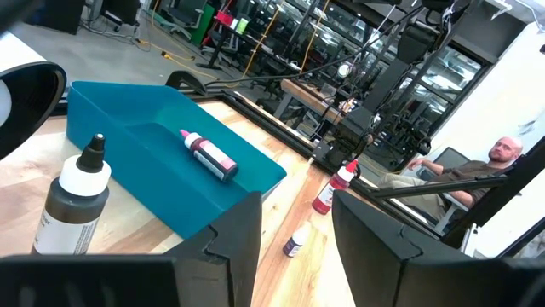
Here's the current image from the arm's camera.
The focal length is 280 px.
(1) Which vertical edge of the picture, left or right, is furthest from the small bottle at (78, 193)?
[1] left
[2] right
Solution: 2
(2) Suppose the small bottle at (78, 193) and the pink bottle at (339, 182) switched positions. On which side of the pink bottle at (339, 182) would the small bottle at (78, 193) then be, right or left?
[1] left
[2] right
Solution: 2
